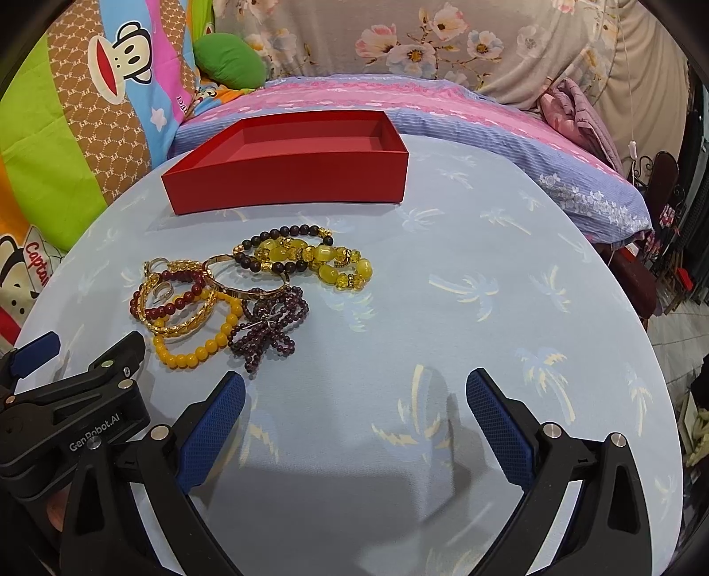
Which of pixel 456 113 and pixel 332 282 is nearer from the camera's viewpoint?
pixel 332 282

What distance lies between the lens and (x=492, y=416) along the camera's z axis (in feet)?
0.278

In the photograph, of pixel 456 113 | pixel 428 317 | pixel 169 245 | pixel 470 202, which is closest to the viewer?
pixel 428 317

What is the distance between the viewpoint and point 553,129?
780mm

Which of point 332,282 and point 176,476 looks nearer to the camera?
point 176,476

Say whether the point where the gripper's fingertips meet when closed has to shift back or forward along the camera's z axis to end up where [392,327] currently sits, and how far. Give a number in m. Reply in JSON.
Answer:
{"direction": "forward", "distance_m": 0.026}

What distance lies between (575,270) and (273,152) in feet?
1.334

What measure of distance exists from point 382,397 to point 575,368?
12.9cm

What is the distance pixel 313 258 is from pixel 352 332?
0.188 feet

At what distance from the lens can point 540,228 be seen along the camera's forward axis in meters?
0.234

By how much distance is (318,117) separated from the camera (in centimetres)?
36.8

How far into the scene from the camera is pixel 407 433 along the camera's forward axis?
11.5 centimetres

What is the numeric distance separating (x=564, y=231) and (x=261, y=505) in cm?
35.4

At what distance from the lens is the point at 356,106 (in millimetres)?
465

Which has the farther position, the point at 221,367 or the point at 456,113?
the point at 456,113

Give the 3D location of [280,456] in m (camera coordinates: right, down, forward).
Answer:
(-0.034, 0.072, 0.107)

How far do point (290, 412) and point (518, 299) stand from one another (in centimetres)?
16.2

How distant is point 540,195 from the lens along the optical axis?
295 millimetres

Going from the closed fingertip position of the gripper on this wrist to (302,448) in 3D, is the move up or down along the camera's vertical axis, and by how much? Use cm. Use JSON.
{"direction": "down", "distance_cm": 3.2}

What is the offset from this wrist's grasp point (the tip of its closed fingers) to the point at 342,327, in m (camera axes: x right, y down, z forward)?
(-0.008, -0.020, 0.026)

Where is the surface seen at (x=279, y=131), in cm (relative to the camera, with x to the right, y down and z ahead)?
(-12.6, -27.5, 38.0)

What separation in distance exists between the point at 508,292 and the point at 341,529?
0.176 m

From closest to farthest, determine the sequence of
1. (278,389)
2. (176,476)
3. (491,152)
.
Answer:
(176,476), (278,389), (491,152)

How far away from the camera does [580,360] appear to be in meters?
0.135

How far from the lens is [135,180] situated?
34.5 centimetres

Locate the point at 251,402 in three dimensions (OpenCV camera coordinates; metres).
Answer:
(-0.052, 0.052, 0.124)

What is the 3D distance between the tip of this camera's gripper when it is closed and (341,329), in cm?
3.3
